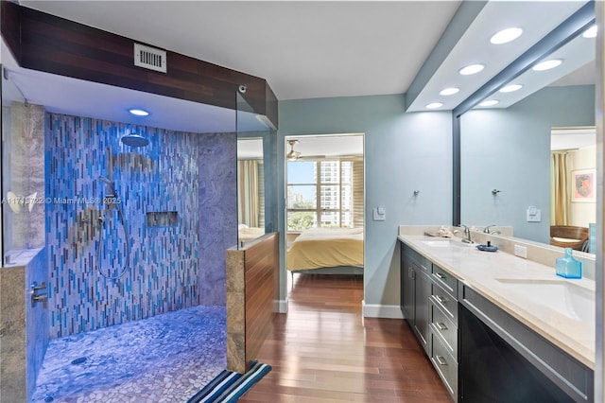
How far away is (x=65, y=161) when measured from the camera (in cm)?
249

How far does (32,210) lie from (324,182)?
586 cm

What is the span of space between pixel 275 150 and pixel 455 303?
2.36 metres

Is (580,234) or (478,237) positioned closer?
(580,234)

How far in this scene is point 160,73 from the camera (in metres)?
2.13

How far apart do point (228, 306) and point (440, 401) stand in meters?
1.60

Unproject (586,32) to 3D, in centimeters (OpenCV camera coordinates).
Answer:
(149, -89, 142)

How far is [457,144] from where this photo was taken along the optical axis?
2910 mm

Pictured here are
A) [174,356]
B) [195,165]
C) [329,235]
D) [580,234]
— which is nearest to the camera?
[580,234]

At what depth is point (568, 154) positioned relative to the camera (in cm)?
159

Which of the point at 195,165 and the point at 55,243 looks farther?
the point at 195,165

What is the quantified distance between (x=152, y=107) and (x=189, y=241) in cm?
159

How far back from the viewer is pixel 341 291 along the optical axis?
392cm

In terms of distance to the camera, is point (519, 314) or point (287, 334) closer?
point (519, 314)

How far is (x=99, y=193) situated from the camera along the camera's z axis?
106 inches

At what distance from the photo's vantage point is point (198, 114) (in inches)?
103

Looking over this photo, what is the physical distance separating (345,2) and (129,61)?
62.4 inches

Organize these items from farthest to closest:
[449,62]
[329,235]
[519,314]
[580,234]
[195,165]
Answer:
[329,235] → [195,165] → [449,62] → [580,234] → [519,314]

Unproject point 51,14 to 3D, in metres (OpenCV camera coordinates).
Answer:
(-1.60, -1.19, 1.72)

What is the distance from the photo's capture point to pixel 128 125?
2844mm

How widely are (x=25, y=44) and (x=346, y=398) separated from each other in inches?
120

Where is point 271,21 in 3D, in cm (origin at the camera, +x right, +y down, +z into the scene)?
(-20, -120, 179)

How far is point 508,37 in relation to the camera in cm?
162
